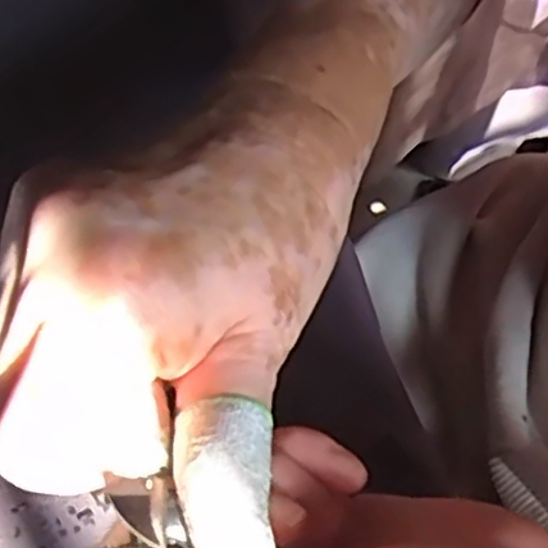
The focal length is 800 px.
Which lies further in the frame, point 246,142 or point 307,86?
point 307,86

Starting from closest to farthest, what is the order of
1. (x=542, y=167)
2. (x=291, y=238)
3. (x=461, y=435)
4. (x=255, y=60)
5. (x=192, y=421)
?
(x=192, y=421) → (x=291, y=238) → (x=255, y=60) → (x=461, y=435) → (x=542, y=167)

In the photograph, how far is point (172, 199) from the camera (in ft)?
0.585

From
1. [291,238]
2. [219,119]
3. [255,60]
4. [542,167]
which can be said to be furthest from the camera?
[542,167]

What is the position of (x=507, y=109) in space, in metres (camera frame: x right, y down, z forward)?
(0.237, -0.167, 0.832)

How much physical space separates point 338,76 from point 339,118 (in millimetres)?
18

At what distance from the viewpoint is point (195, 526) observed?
0.154 meters

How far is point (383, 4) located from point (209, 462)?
168 millimetres

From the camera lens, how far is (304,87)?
220mm

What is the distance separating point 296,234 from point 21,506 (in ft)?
0.562

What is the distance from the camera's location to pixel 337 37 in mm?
237

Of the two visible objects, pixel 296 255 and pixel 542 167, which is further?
pixel 542 167

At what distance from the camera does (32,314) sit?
16.9cm

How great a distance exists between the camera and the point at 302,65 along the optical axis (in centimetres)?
22.7

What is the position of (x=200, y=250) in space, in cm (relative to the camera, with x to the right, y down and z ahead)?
(-1.6, -0.5, 17.0)

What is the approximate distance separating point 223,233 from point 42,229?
39 millimetres

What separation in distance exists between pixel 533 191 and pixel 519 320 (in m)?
0.099

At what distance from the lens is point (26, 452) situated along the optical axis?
163mm

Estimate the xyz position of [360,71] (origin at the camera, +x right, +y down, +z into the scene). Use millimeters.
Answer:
(25, -59, 235)

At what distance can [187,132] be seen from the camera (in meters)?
0.203

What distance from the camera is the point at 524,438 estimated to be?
34.0cm

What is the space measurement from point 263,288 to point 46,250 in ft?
0.157

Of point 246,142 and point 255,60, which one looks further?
point 255,60
